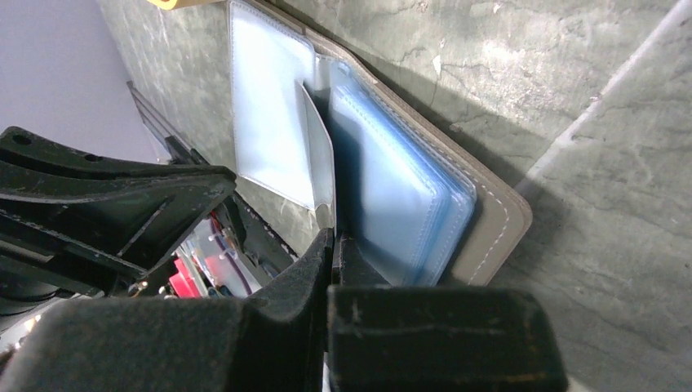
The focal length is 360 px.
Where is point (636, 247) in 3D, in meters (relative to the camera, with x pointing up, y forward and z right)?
(-0.011, 0.075, 0.061)

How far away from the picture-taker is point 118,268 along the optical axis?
8.46 inches

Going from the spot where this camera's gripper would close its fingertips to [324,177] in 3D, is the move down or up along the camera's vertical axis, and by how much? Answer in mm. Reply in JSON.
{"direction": "up", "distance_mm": 25}

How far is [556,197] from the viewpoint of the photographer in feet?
0.276

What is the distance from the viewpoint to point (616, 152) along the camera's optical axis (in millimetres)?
70

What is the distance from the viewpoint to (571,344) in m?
0.099

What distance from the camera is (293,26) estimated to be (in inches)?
5.19

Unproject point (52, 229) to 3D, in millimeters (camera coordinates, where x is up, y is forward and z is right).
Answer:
(-19, 187, -160)

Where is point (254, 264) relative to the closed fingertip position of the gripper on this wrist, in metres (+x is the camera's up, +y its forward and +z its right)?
(-0.055, 0.224, -0.098)

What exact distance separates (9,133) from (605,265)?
27.5 cm

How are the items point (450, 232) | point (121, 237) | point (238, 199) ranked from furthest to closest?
1. point (238, 199)
2. point (121, 237)
3. point (450, 232)

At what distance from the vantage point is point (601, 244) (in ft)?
0.263

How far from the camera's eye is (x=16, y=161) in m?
0.188

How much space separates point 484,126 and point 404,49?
32mm

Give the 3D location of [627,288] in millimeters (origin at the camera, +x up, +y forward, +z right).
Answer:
(-21, 80, 63)

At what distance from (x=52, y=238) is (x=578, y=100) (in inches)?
9.56

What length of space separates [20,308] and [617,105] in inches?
12.13

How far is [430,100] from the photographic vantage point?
0.102 metres

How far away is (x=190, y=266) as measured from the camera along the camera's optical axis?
129.6cm

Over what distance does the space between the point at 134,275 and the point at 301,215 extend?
113 millimetres

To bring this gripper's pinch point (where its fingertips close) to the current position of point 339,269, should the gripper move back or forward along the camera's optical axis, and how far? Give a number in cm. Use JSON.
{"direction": "back", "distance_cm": 5.1}

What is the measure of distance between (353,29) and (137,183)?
15.9 centimetres

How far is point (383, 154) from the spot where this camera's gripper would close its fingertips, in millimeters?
54

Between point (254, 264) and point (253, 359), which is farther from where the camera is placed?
point (254, 264)

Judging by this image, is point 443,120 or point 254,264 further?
point 254,264

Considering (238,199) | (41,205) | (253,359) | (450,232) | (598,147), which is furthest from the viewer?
(238,199)

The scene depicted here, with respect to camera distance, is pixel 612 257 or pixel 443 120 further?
pixel 443 120
